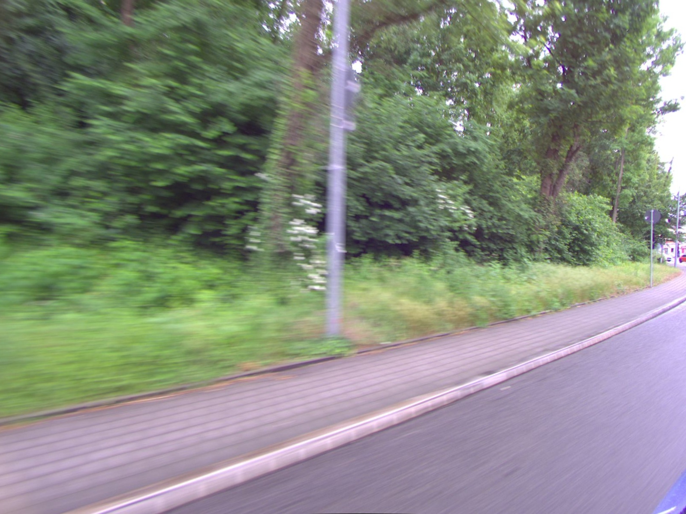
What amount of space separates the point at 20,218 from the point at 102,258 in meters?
1.46

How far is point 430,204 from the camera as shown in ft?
38.1

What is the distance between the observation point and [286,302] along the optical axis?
760 cm

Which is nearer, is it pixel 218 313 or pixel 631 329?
pixel 218 313

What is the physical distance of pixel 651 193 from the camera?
1400 inches

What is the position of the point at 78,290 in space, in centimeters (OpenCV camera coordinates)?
(-372, 46, 620)

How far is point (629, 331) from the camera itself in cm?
809

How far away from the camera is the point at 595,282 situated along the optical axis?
1196cm

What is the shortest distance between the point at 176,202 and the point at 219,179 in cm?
154

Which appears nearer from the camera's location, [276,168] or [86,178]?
[276,168]

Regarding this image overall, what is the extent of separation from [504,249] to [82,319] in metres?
15.4

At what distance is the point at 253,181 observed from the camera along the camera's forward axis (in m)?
8.57

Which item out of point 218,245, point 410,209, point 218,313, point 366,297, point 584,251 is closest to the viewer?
point 218,313

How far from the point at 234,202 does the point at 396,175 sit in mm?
4784

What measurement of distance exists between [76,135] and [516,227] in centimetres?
1480

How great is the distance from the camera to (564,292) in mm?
10729

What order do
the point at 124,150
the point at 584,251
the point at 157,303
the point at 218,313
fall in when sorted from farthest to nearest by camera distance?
the point at 584,251
the point at 124,150
the point at 218,313
the point at 157,303

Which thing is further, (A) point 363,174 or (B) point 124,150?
(A) point 363,174

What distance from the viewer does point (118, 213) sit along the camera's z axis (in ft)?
29.3

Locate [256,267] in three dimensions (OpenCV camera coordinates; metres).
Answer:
(-1.62, 0.19, 8.09)

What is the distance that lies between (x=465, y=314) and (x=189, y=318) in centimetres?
457

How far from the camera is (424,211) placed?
1126 centimetres

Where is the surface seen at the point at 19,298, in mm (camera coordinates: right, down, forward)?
(-3686, 454, 5057)
